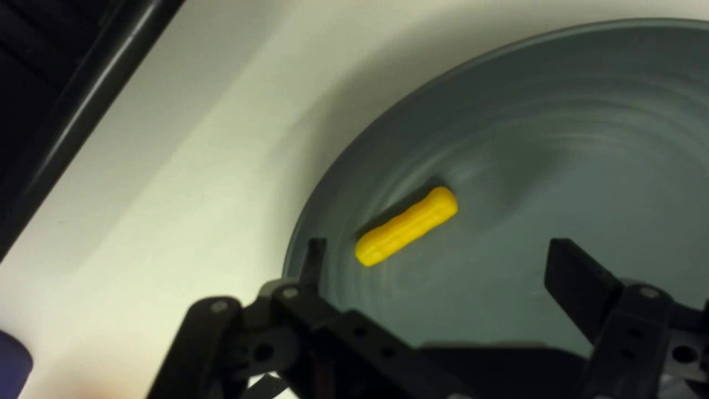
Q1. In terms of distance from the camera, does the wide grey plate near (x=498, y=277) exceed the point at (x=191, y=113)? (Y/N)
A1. Y

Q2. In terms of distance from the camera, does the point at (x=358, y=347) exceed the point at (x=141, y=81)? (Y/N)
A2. N

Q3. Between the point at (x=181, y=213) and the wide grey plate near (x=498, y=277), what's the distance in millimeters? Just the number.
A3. 169

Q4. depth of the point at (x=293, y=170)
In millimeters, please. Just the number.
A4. 196

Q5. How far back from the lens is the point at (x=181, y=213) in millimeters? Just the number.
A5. 209

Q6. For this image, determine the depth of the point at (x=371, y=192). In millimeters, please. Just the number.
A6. 190

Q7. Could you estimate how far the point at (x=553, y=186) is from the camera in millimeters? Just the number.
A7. 191

